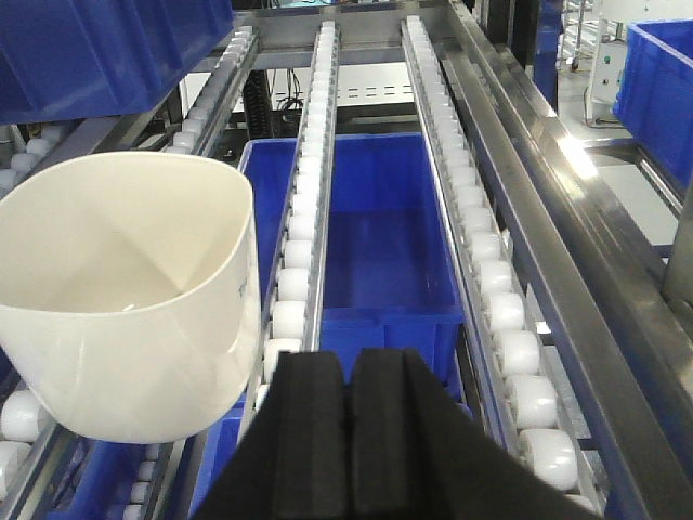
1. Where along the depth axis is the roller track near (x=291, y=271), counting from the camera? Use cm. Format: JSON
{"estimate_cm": 41.4}
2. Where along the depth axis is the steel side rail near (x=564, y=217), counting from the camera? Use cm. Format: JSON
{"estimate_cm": 41.9}
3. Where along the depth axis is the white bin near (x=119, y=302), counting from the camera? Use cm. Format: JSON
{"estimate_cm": 37.3}
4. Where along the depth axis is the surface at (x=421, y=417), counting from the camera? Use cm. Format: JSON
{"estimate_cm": 8.9}
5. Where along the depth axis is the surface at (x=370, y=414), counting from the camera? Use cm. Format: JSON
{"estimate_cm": 9.3}
